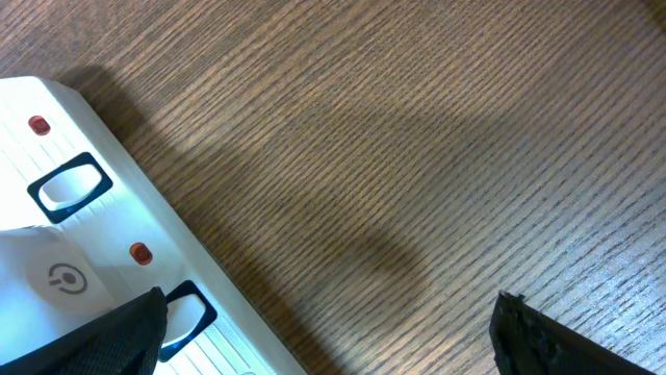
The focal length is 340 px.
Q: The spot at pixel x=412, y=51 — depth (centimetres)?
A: Roughly 12.3 cm from the viewpoint.
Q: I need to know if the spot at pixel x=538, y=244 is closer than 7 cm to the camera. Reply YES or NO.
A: NO
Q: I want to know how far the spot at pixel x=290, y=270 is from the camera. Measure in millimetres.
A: It's roughly 124 mm from the lens.
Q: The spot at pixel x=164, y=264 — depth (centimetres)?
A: It's about 10.6 cm away.
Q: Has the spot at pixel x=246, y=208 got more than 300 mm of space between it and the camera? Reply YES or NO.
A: NO
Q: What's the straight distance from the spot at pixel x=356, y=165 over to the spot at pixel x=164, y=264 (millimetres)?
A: roughly 72 mm
